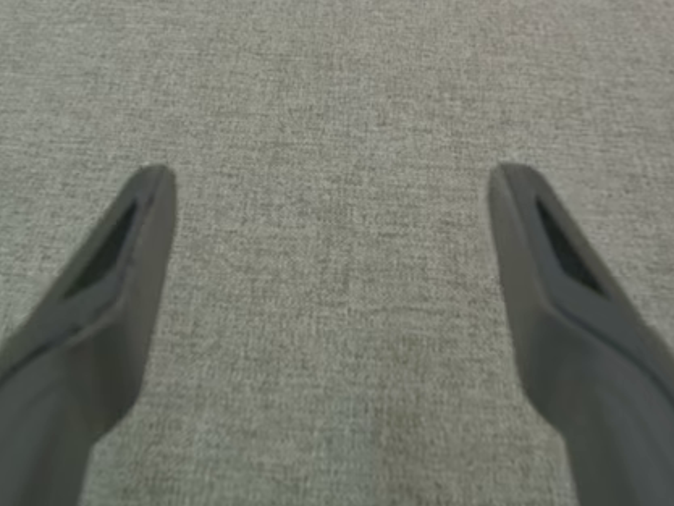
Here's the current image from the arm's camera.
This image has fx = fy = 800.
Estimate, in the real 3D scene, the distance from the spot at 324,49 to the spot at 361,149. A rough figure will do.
About 0.04 meters, straight-line.
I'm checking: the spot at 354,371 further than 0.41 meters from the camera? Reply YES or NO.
NO
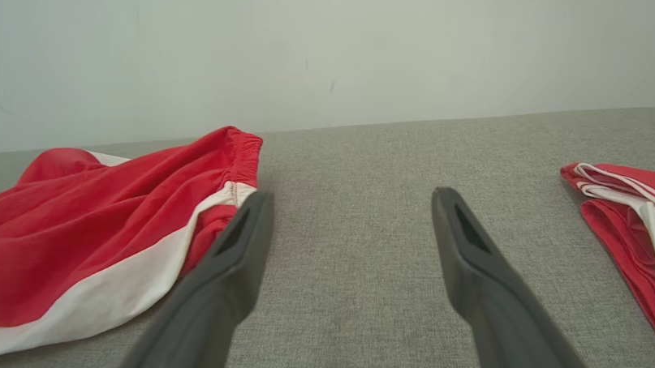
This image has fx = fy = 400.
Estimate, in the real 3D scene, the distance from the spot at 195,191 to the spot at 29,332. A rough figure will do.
About 0.10 meters, straight-line.
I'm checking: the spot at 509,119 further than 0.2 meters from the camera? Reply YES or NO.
YES
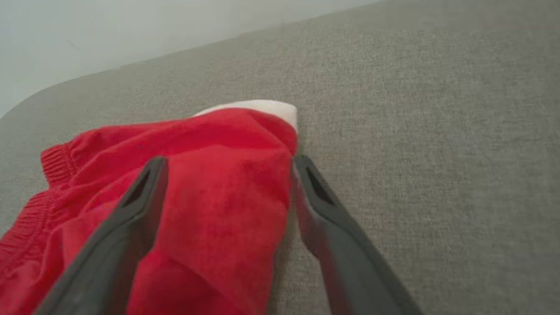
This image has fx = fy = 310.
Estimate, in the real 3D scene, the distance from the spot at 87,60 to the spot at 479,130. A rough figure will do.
About 0.66 meters, straight-line.
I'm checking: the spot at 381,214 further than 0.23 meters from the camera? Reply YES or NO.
NO
